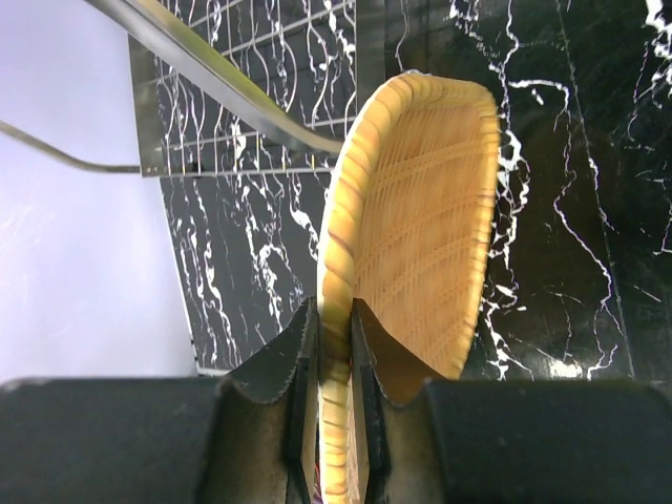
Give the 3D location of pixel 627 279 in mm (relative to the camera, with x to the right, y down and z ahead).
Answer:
(171, 14, 242)

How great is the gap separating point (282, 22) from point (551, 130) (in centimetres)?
29.0

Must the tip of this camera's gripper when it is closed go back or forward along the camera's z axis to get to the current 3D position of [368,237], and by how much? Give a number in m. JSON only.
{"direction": "forward", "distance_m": 0.021}

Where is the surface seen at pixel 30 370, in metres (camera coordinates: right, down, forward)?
(-0.441, 0.162, 0.579)

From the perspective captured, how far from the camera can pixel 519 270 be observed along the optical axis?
0.285 m

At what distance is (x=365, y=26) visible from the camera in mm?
263

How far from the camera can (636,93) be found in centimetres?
22.6

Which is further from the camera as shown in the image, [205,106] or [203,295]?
[203,295]

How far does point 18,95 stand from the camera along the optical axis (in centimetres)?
61.0

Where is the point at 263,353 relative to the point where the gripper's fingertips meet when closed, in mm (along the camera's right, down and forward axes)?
(-16, 3, -54)

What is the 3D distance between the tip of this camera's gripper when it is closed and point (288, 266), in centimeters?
31.8

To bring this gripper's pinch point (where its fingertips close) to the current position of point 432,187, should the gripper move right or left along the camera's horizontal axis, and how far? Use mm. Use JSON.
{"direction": "right", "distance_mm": 48}

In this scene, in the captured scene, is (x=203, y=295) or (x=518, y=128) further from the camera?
(x=203, y=295)

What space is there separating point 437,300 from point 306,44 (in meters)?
0.289

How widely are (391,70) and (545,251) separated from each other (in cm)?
18.6

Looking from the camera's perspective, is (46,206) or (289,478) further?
(46,206)

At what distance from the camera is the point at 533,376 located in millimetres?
289

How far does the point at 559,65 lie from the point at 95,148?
2.261ft

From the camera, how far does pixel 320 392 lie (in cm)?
13.5

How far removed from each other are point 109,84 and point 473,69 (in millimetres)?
665

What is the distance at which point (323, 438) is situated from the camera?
0.143 metres

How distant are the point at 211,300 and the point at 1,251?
11.82 inches

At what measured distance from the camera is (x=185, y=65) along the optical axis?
169 millimetres

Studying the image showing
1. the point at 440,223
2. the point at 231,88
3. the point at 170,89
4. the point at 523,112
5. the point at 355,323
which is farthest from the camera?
the point at 170,89

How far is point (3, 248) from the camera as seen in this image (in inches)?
22.62

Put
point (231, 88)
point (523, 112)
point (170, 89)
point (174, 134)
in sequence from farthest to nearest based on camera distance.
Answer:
1. point (170, 89)
2. point (174, 134)
3. point (523, 112)
4. point (231, 88)

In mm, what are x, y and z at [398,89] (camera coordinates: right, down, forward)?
(19, -55, 135)
